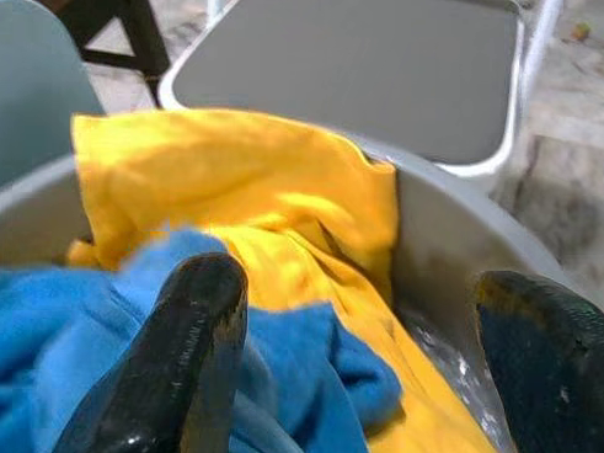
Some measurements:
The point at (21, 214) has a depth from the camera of 279 millimeters.
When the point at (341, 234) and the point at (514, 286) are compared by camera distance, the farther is the point at (341, 234).
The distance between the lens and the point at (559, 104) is 1151 millimeters.
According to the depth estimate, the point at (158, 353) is 66 millimeters from the camera.
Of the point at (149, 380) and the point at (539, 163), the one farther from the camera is the point at (539, 163).
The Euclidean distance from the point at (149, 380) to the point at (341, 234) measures 245 millimeters.
